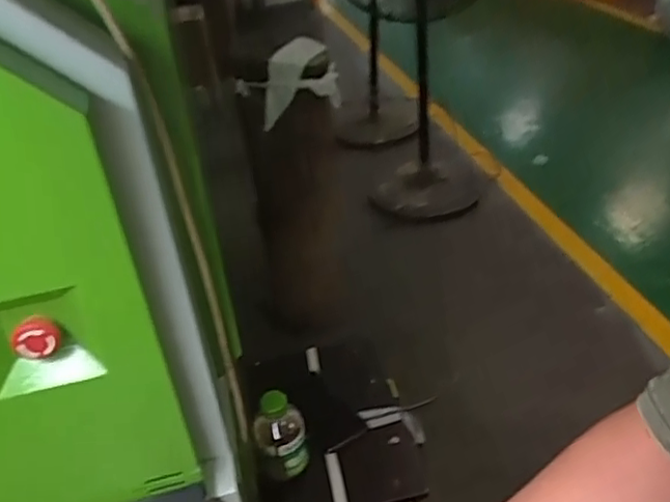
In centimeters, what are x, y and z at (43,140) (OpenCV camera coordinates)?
(-20.1, -7.6, 45.1)

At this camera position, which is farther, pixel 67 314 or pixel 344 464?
pixel 344 464

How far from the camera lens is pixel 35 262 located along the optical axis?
1.676 ft

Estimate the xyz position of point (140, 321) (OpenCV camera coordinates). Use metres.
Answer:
(-0.171, 0.062, 0.578)

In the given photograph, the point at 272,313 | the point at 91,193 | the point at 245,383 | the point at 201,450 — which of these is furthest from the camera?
the point at 272,313

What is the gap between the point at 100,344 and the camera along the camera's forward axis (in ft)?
1.874

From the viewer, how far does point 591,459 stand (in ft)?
1.530

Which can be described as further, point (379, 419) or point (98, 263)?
point (379, 419)

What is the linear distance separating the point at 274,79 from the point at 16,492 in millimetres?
1034

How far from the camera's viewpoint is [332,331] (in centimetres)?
192.7

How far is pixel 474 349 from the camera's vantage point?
6.844 feet

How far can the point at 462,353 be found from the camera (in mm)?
2079

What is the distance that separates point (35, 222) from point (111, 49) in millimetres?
160

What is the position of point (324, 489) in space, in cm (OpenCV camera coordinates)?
(-1.5, 33.8, 93.1)

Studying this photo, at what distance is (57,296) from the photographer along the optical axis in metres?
0.533

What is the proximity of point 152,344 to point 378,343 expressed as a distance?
1443 mm

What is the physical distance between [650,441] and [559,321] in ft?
5.925

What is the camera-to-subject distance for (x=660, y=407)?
1.487ft

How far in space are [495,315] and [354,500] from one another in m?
1.356

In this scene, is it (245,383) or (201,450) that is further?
(245,383)

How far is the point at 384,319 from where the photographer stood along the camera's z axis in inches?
78.95

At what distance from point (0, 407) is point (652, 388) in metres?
0.529

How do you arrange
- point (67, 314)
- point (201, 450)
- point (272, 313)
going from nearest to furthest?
point (67, 314) < point (201, 450) < point (272, 313)
